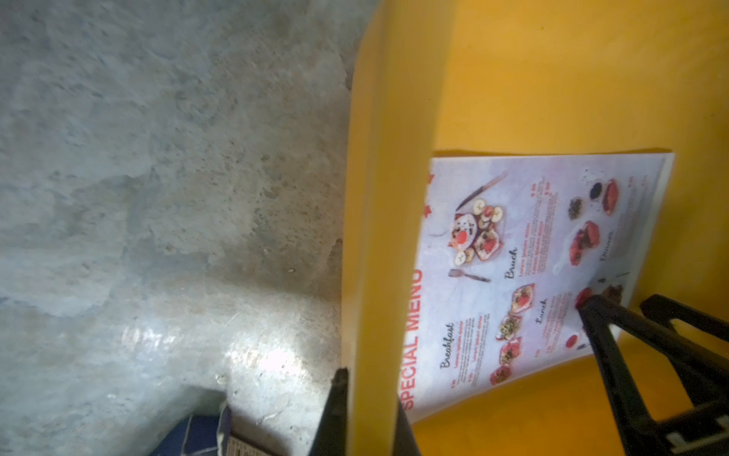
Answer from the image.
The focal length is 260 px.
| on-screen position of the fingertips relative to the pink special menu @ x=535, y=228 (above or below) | below |
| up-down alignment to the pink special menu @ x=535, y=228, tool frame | 2.3 centimetres up |
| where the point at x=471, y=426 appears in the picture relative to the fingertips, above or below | below |
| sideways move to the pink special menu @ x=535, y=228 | 10.1 centimetres right |
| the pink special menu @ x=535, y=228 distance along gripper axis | 7.0 centimetres |
